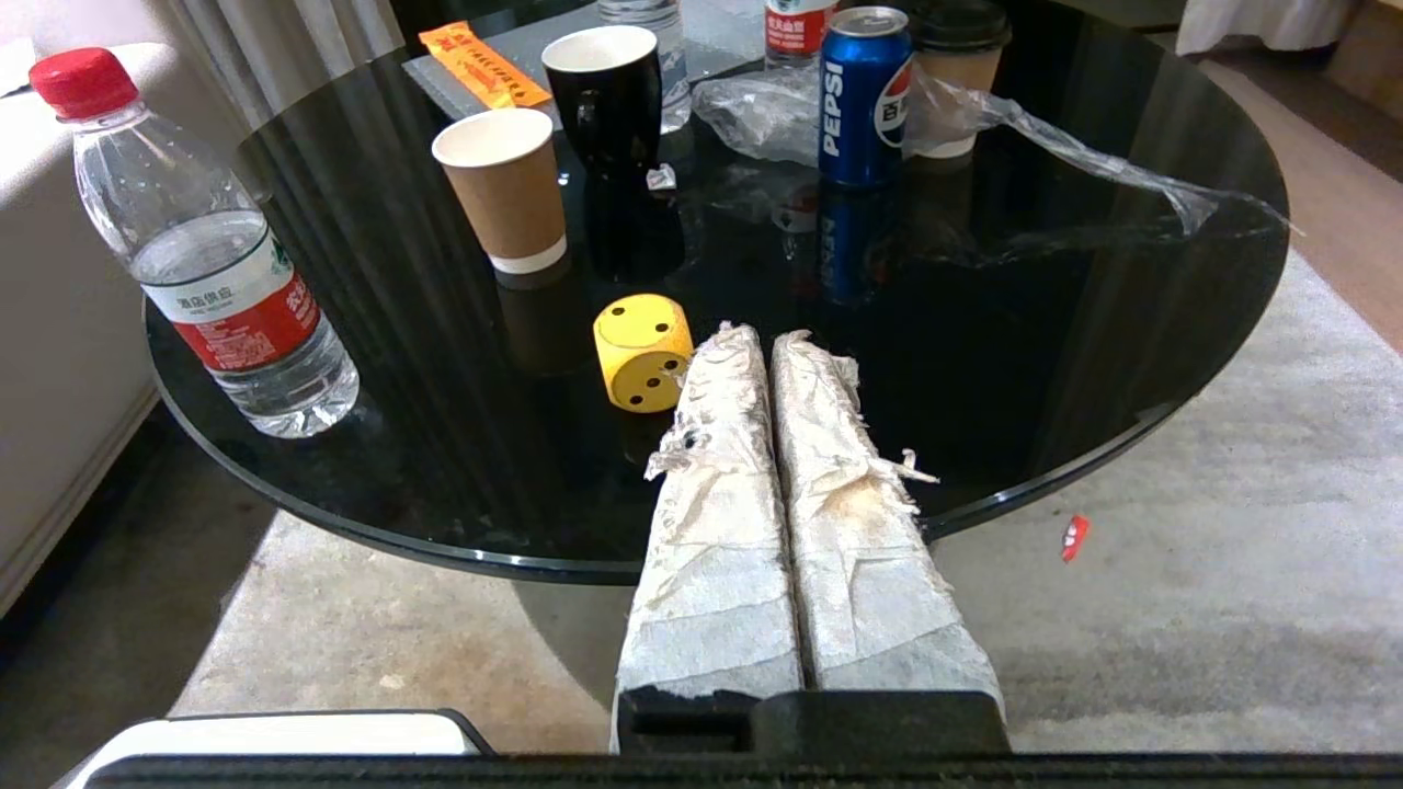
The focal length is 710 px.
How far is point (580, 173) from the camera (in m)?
0.61
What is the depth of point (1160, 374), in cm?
39.4
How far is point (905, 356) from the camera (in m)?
0.42
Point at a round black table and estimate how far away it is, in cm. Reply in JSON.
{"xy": [1096, 362], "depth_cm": 40.4}
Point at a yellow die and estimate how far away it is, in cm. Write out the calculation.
Position in the image: (643, 351)
Endpoints: (632, 294), (659, 412)
Span in pixels = √((659 − 632)² + (412 − 294)²) = 121 px
Real span ≈ 6.8 cm
Distance from the camera = focal length × real span / span in pixels = 710 × 6.8 / 121 = 39.9 cm
